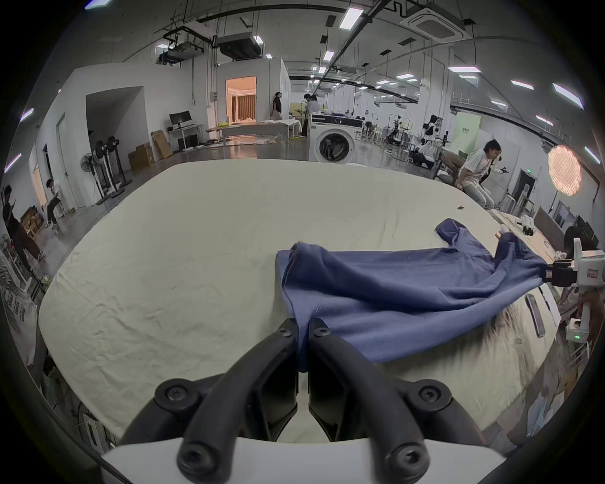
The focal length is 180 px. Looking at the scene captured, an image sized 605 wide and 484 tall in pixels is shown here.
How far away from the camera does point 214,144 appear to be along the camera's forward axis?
15.752ft

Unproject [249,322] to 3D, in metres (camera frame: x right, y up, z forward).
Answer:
(-0.082, -0.122, 0.247)

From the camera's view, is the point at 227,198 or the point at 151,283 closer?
the point at 151,283

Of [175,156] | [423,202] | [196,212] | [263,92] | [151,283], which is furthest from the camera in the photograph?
[263,92]

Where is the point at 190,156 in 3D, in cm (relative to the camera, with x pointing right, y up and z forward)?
(-287.3, 219.9, 365.7)

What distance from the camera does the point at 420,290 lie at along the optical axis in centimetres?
23.2

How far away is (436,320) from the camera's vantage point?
0.15 m

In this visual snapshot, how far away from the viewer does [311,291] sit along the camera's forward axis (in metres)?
0.27

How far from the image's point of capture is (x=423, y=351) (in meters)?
0.20

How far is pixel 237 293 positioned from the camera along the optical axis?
28.4cm

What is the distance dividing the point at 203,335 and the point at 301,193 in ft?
1.62

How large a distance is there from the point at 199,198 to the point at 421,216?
2.519 ft

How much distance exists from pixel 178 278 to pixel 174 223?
0.22 m

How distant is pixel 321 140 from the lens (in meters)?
1.82

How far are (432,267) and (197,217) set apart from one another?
60.7cm

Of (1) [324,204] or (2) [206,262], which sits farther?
(1) [324,204]

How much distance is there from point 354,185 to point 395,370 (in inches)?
25.54

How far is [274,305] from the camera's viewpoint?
10.79 inches

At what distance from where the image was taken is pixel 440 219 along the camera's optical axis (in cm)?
53.3

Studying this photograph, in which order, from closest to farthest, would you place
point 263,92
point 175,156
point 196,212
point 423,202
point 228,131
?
1. point 196,212
2. point 423,202
3. point 228,131
4. point 175,156
5. point 263,92

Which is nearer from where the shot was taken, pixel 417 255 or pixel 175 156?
pixel 417 255

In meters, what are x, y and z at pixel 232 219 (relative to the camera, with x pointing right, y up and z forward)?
(-0.188, 0.062, 0.450)

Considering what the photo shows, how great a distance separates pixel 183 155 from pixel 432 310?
5672mm
